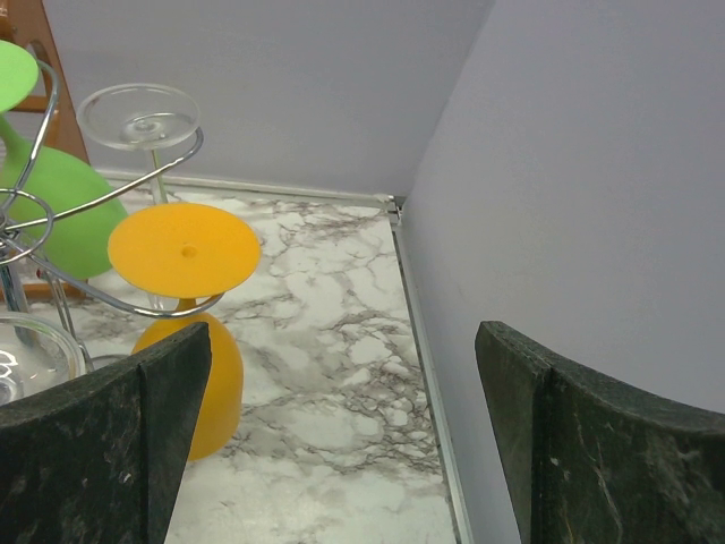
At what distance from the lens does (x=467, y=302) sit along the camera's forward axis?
599 millimetres

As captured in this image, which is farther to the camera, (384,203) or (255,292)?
(384,203)

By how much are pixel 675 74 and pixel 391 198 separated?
0.519 meters

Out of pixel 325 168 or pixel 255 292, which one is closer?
pixel 255 292

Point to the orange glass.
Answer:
(182, 253)

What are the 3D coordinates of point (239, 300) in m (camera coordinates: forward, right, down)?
(0.604, -0.169, 0.036)

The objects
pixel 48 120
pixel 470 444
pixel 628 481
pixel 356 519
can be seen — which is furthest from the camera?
pixel 470 444

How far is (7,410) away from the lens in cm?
7.7

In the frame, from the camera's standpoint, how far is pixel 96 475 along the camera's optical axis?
8.3cm

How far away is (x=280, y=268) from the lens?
653 mm

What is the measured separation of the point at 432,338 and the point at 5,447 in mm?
647

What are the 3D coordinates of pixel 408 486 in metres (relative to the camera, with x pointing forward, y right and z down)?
(0.517, 0.051, 0.248)

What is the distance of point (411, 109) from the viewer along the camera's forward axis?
674mm

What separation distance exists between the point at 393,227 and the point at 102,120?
54.9cm

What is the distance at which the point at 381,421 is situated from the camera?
55.6 cm

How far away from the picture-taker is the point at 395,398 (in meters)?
0.579

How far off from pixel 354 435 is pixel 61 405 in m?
0.490

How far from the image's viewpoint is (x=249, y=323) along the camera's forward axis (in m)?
0.588
